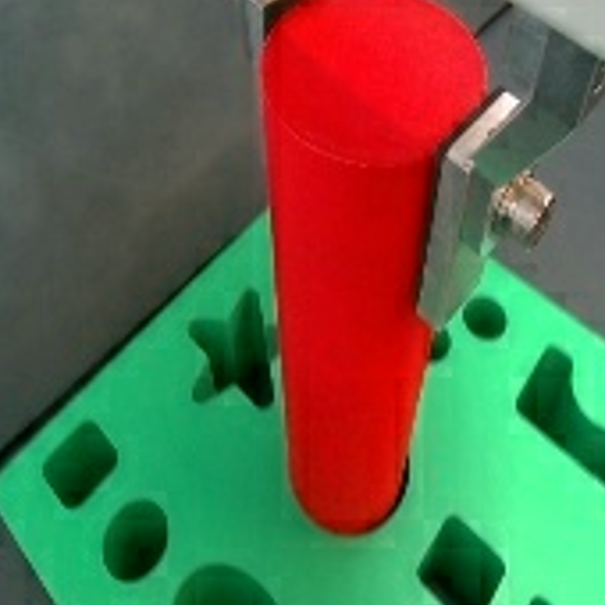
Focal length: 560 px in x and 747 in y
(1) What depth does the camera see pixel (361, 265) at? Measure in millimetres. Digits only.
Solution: 127
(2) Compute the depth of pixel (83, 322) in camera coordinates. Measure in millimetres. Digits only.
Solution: 316
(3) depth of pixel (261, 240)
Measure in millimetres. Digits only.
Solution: 308
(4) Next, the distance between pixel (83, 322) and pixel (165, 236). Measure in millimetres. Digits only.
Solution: 60
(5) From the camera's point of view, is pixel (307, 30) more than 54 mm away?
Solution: Yes
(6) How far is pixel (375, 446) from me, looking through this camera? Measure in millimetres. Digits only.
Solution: 179
